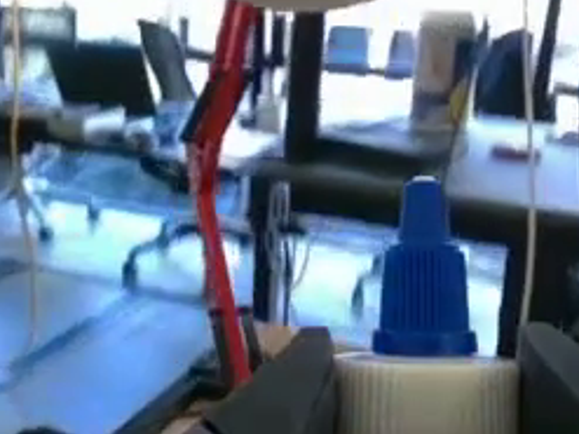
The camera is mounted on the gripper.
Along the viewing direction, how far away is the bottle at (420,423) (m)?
Close to 0.094 m.
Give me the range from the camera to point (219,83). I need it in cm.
Somewhere near 54.4 cm.
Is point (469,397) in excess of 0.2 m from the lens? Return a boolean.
False
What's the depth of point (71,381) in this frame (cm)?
About 256.2 cm.
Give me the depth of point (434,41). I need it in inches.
Looks like 51.6 in.
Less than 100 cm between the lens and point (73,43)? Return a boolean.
False
